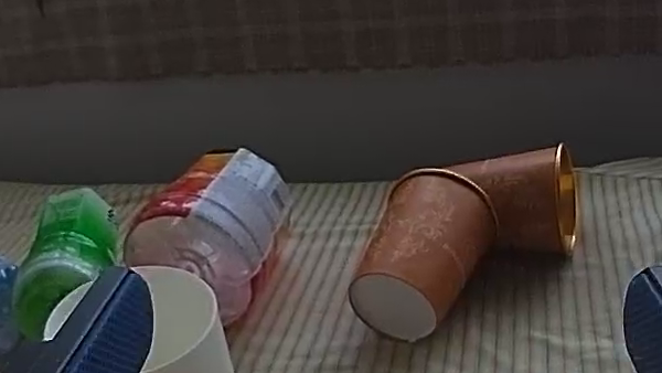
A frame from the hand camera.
Operator: Pushing it toward the image centre, which direction does the orange paper cup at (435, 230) go: right or left?
Robot: left
Operator: Moving from the green bottle at (73, 249) to the orange paper cup, does the horizontal pixel coordinate increase?
Robot: yes
Operator: In which direction, right or left, would the green bottle at (73, 249) travel across the frame if it were taken away from the middle?
Robot: left
